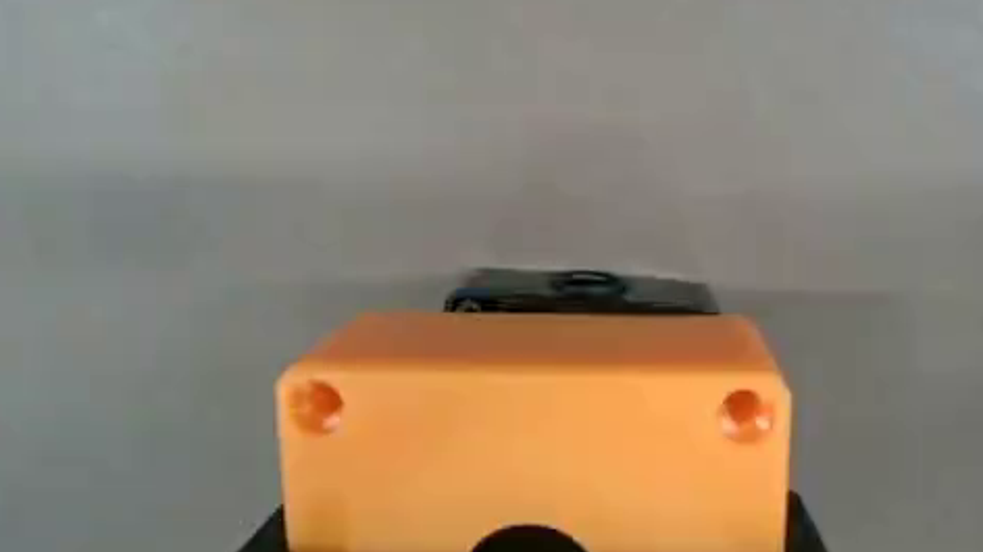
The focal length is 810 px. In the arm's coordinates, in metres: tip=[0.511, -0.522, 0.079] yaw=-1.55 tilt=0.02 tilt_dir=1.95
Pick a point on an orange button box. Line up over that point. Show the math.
Orange button box: pixel (532, 521)
Where the gripper would land: (550, 511)
Offset right in the picture ≈ 0.000 m
Offset up in the picture ≈ 0.015 m
Picture right, in the arm's axes = (cos(yaw), sin(yaw)) = (cos(-1.55), sin(-1.55)) = (0.021, -1.000)
Picture up, in the arm's axes = (-sin(yaw), cos(yaw)) = (1.000, 0.021)
Move = offset right · picture right + offset up · picture up = 0.000 · (0.021, -1.000) + 0.015 · (1.000, 0.021) = (0.015, 0.000) m
Target = tip + move = (0.511, -0.522) + (0.015, 0.000) = (0.526, -0.522) m
Distance to move = √(0.015² + 0.000²) = 0.015 m
Lined up before the move (within 0.02 m)? 0.015 < 0.02, so yes
